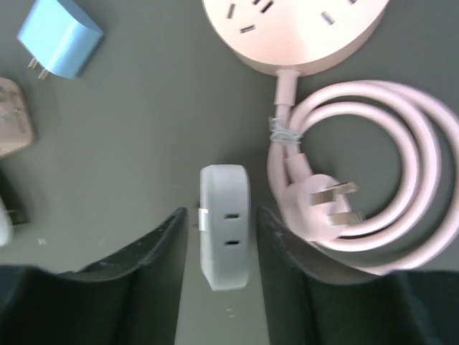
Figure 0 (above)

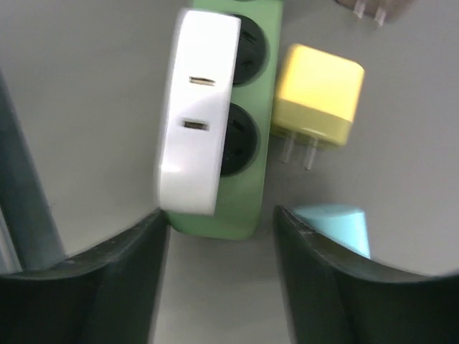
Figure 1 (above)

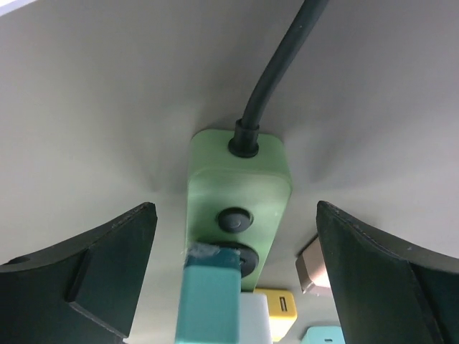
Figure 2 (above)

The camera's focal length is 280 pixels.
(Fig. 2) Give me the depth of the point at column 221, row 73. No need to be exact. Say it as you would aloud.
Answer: Twelve centimetres
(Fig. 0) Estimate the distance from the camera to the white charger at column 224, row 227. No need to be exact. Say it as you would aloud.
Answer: Fourteen centimetres
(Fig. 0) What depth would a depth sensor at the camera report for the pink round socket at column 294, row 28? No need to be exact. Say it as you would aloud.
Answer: Fourteen centimetres
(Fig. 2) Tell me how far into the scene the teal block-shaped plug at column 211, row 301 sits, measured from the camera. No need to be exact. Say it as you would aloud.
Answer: Thirteen centimetres
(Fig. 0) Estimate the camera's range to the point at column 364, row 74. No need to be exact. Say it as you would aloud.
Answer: Sixteen centimetres
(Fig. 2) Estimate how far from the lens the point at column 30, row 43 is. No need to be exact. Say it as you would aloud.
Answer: Ten centimetres
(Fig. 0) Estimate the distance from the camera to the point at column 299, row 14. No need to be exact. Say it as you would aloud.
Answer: Fourteen centimetres
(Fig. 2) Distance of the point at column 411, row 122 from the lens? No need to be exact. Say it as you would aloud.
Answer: Thirteen centimetres
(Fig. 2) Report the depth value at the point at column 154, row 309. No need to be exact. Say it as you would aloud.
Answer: Twenty-five centimetres
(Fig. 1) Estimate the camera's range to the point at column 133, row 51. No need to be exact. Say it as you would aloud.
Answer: Seventeen centimetres
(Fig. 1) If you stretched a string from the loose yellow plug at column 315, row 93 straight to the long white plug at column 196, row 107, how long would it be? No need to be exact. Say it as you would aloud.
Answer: Eight centimetres
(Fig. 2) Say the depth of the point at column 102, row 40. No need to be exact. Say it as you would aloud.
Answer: Ten centimetres
